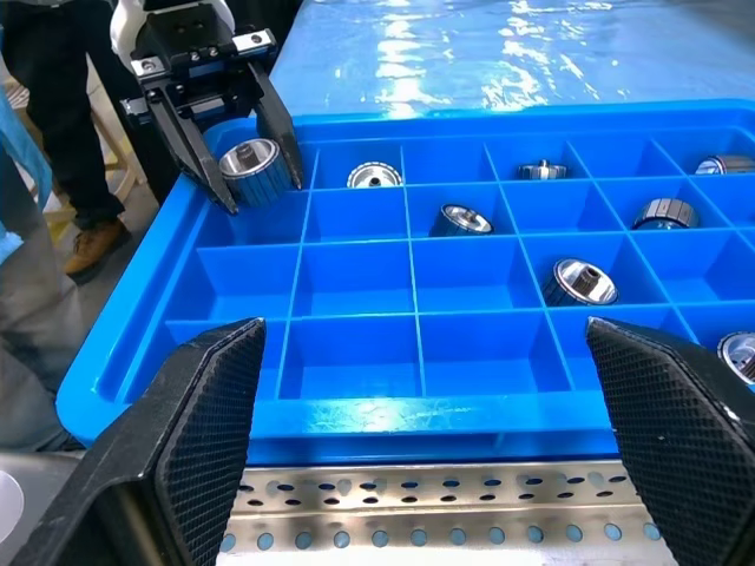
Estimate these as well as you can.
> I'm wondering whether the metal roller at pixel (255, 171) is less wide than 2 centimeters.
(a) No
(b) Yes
a
